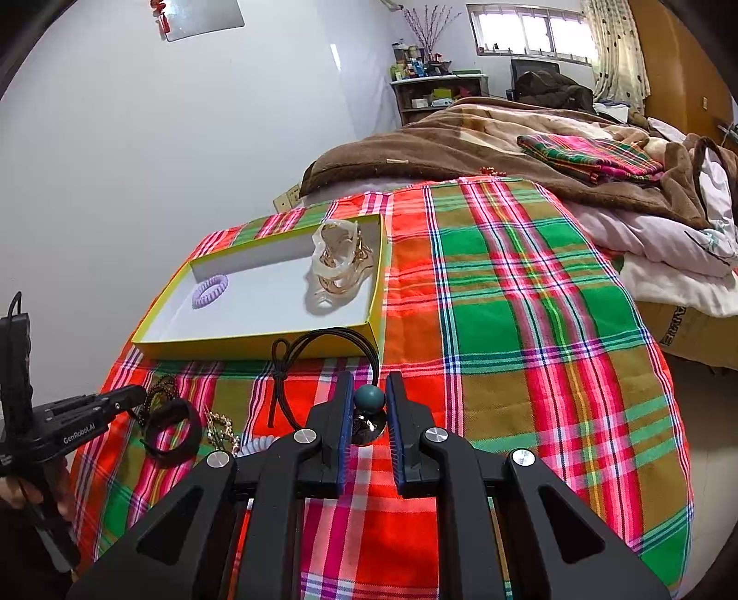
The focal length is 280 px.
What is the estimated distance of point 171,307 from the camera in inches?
12.01

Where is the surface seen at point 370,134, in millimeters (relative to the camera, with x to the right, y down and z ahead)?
(15, -1186, 1661)

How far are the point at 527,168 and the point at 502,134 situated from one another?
28.5cm

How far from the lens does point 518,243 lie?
9.69 inches

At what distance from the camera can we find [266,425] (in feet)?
0.568

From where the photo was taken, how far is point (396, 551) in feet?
0.341

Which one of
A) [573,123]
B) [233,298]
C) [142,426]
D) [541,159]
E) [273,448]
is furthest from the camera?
[573,123]

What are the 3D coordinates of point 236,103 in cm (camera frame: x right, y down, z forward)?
(-53.3, -83.8, 83.7)

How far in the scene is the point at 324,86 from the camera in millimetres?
1204

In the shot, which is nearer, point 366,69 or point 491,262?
point 491,262

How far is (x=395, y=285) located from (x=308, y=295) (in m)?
0.081

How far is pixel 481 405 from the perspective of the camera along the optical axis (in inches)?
5.94

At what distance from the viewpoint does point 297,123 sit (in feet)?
3.741

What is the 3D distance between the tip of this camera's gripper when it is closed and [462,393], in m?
0.065

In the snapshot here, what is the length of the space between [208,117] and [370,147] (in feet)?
2.496

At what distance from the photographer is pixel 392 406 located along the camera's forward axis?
0.097 meters

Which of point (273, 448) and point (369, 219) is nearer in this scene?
point (273, 448)

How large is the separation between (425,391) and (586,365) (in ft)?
0.369

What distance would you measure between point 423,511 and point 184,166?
1111 millimetres

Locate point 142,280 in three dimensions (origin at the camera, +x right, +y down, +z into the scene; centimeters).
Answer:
(-75.3, -9.7, 72.3)

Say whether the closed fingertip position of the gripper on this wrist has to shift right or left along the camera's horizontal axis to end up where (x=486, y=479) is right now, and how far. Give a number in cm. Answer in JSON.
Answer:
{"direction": "right", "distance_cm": 3.1}

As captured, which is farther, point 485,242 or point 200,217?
point 200,217

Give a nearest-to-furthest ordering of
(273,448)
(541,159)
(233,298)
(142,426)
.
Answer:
(273,448)
(142,426)
(233,298)
(541,159)

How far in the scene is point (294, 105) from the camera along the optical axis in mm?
1089

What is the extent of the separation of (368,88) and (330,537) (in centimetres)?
215.9

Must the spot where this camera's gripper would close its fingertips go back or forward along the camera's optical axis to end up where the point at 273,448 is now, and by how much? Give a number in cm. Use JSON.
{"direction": "back", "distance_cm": 5.8}

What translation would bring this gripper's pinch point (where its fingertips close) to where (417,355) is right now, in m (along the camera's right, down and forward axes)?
(0.032, -0.006, 0.059)
